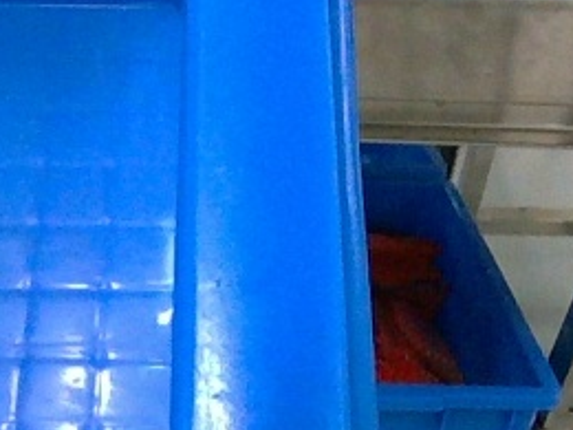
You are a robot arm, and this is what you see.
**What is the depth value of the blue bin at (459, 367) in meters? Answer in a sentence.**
Along the camera's viewing axis, the blue bin at (459, 367) is 1.016 m out.

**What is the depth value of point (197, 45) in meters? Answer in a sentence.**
Along the camera's viewing axis, point (197, 45) is 0.100 m out.

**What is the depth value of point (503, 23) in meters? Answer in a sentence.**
Along the camera's viewing axis, point (503, 23) is 0.621 m out.

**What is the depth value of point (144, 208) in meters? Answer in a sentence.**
Along the camera's viewing axis, point (144, 208) is 0.262 m out.

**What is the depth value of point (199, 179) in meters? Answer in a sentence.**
Along the camera's viewing axis, point (199, 179) is 0.090 m out.

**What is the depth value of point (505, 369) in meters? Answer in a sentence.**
Along the camera's viewing axis, point (505, 369) is 0.944 m out.

